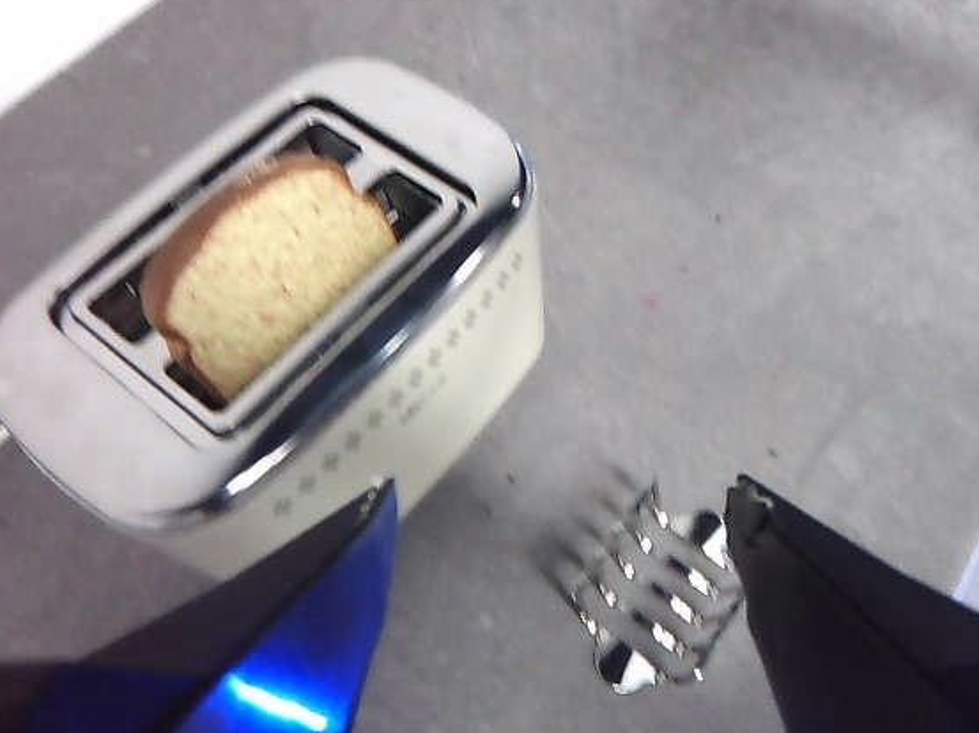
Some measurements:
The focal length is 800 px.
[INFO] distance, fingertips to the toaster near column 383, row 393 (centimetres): 24.1
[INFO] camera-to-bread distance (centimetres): 33.3
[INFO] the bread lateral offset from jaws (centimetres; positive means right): -12.5
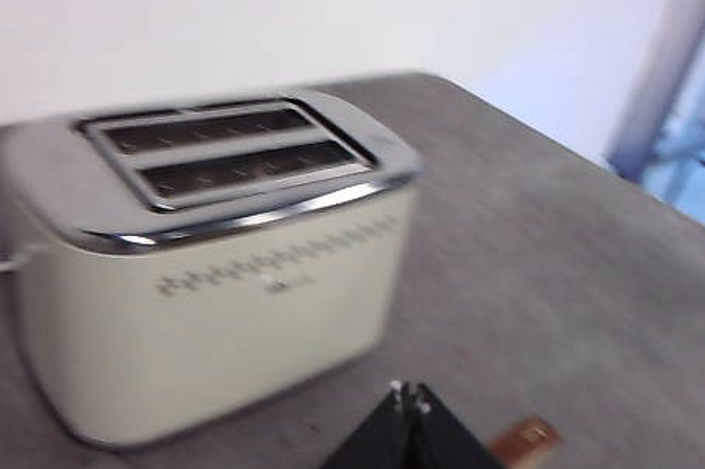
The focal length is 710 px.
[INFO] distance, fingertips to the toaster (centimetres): 28.1
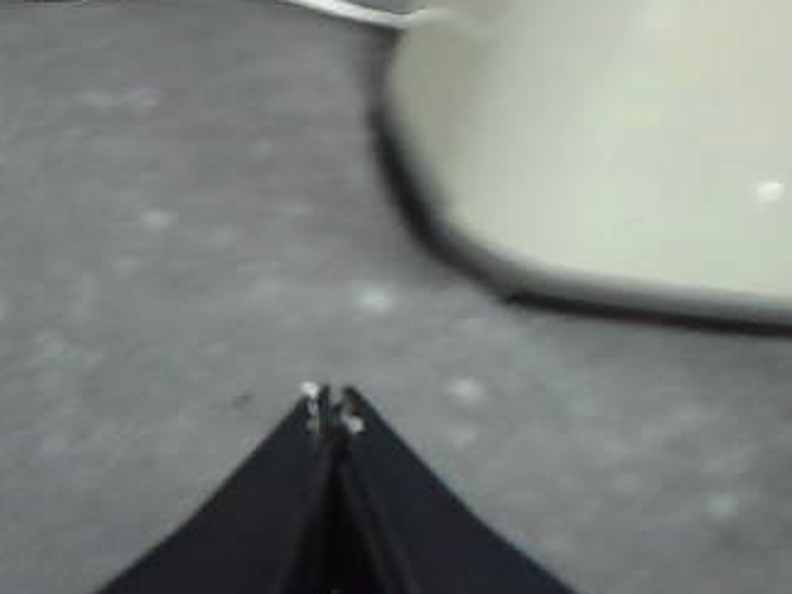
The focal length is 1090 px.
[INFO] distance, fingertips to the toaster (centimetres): 23.6
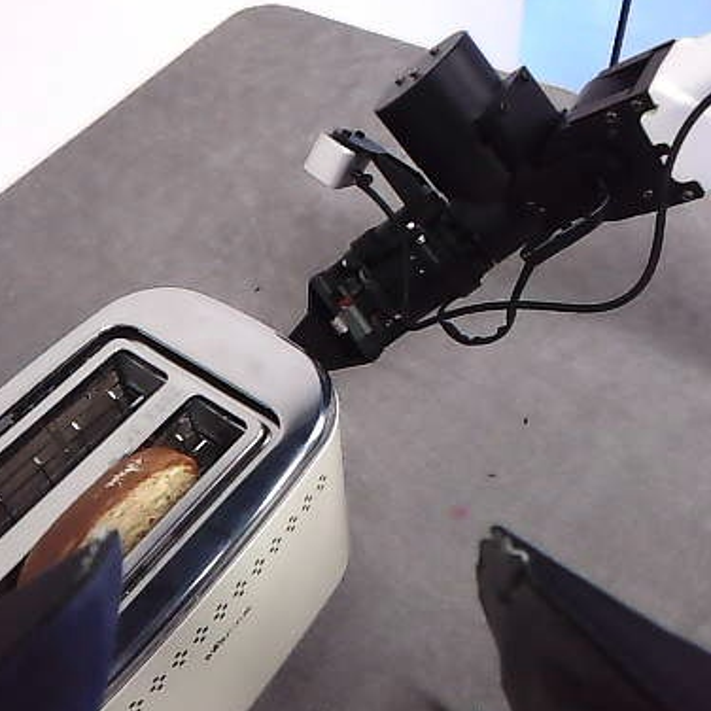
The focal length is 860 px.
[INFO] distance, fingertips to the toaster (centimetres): 25.5
